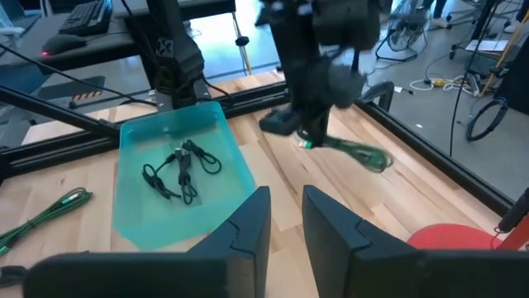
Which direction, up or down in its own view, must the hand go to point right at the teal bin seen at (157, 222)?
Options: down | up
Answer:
down
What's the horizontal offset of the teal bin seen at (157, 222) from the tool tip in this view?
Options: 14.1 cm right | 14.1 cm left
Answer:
14.1 cm left
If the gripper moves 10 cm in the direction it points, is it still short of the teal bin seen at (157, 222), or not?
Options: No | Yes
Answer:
Yes
